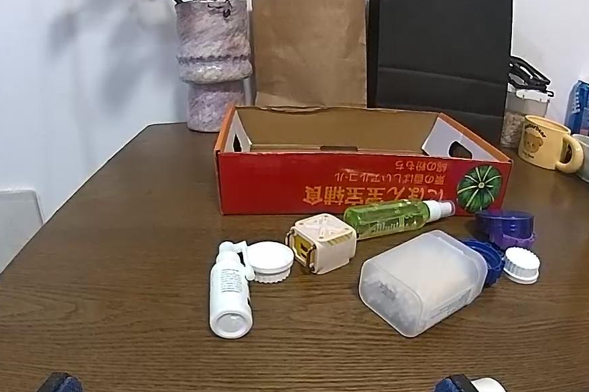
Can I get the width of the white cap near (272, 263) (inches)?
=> 1.5 inches.
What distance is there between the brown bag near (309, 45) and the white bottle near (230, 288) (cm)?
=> 55.0 centimetres.
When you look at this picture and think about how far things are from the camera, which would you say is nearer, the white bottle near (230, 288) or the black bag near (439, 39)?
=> The white bottle.
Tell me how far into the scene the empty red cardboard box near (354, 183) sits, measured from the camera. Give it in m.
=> 0.406 metres.
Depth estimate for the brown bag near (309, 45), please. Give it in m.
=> 0.655 metres.
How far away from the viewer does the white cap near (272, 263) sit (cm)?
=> 32.7 centimetres.
